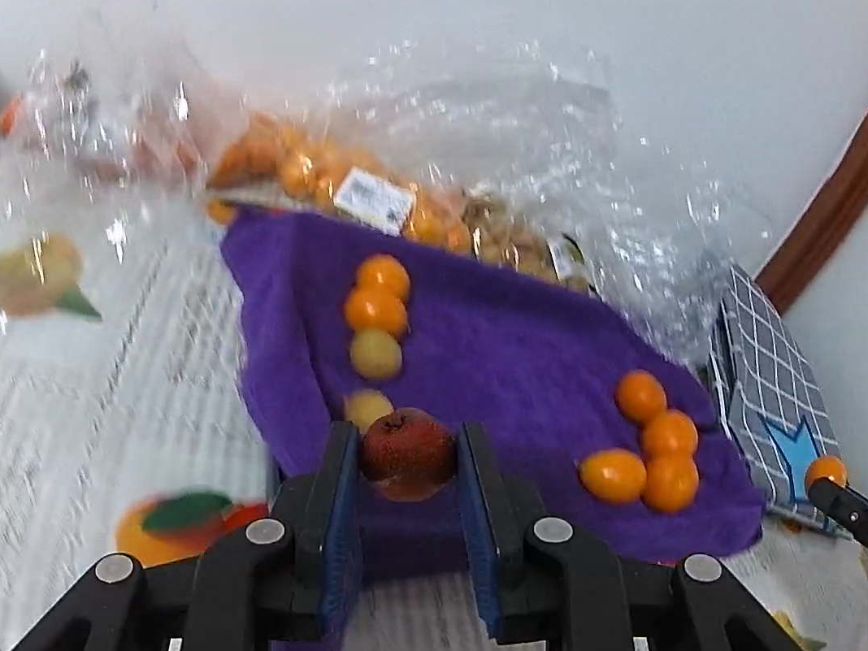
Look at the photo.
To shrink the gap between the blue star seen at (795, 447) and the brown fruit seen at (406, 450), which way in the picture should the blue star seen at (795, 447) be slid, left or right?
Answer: left
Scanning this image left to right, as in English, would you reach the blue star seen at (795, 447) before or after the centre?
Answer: after
